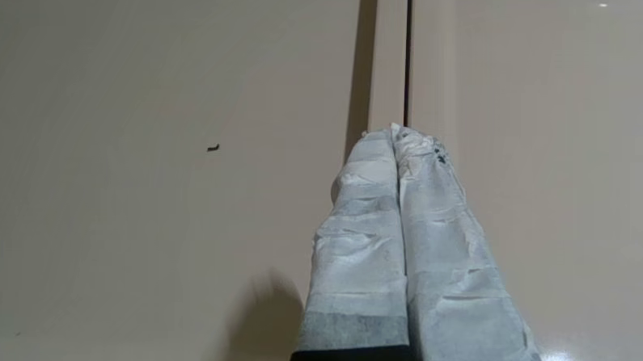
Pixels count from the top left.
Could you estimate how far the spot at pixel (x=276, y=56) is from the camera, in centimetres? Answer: 27.8 centimetres
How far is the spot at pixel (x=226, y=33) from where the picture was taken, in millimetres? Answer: 288 millimetres
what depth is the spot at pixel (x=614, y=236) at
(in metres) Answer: 0.218 metres
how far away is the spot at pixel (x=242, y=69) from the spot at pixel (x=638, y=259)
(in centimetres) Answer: 20.9 centimetres
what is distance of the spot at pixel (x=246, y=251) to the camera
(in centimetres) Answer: 22.9 centimetres
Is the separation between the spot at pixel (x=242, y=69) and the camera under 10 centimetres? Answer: no
